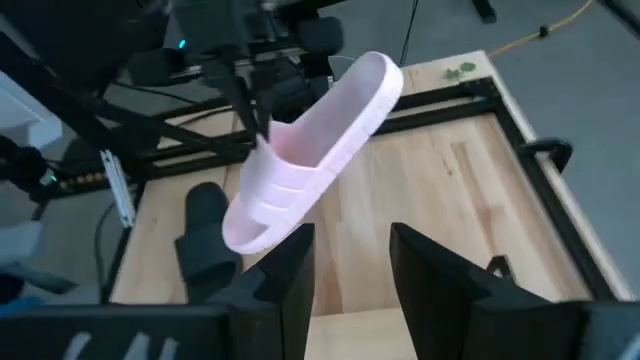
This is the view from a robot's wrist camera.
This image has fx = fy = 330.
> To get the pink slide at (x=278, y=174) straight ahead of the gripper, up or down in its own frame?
down
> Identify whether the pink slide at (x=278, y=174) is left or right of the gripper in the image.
left
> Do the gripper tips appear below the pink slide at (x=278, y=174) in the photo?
yes
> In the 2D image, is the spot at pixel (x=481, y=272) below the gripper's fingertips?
yes
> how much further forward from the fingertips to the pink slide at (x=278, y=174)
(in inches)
7.1 in
